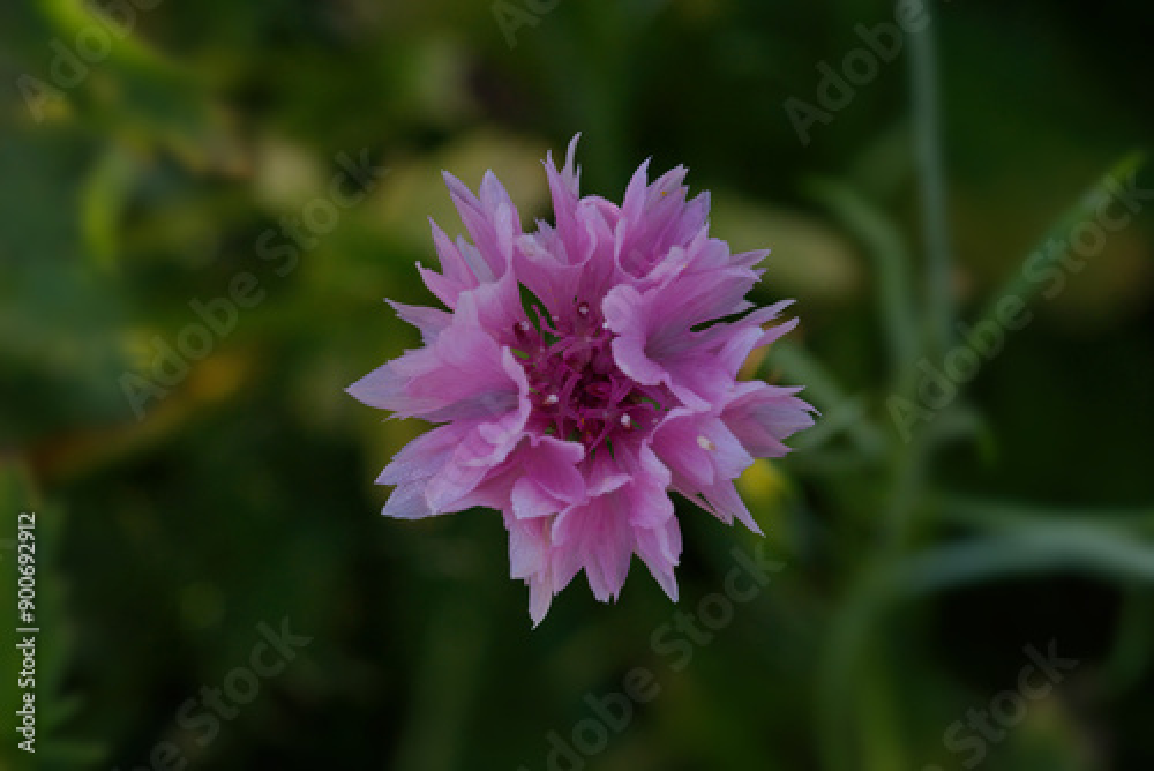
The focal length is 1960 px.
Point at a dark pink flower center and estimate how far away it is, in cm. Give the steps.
Pixel: (582, 382)
Opposite edges: (527, 322), (631, 432)
Apparent size = sqrt((631 - 527)^2 + (432 - 322)^2) = 151 px
Actual size ≈ 1.3 cm
Distance from the camera = focal length * actual size / apparent size = 1960 * 1.3 / 151 = 16.9 cm
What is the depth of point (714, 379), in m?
0.161
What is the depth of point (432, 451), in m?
0.164
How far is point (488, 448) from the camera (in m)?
0.158
